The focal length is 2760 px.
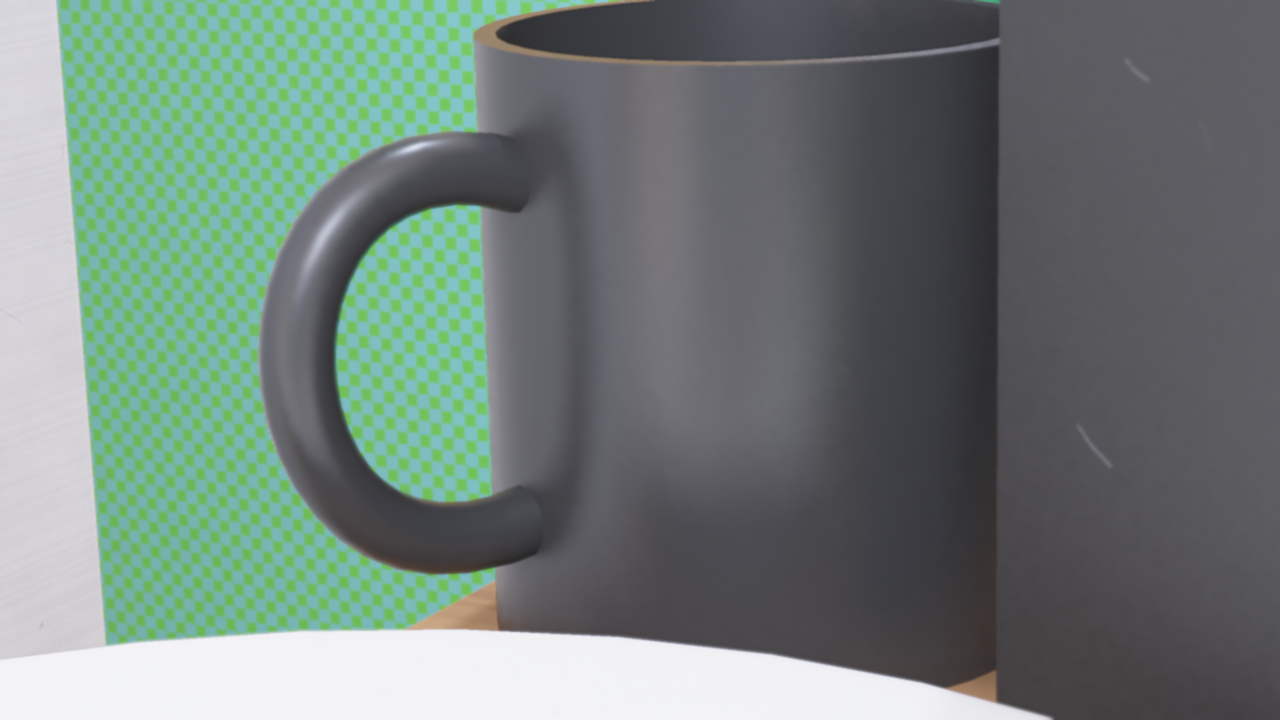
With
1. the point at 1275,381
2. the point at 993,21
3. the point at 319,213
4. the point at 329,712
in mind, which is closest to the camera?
the point at 1275,381

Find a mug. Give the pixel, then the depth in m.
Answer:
(699, 330), 0.350 m

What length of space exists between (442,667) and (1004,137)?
3.55 inches

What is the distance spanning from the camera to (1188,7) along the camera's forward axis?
11.42 inches

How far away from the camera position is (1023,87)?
31.6cm

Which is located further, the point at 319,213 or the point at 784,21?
the point at 784,21

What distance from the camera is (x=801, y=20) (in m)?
0.414

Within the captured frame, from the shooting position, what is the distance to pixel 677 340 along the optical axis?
1.153 ft

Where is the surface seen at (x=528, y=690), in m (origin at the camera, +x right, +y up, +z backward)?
(-0.013, -0.038, -0.319)

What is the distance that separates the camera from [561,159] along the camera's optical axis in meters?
0.355

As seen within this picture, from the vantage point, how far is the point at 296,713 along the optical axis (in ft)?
1.044

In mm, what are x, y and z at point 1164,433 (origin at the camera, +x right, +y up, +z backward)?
(58, -8, -303)

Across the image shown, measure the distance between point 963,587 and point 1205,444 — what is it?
0.074 metres

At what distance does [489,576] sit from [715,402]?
130.0 cm

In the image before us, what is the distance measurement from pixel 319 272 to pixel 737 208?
0.175 feet

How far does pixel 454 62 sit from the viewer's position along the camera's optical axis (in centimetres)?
157.3

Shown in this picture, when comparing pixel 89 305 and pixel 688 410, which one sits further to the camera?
pixel 89 305

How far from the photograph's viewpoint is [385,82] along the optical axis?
1599 mm
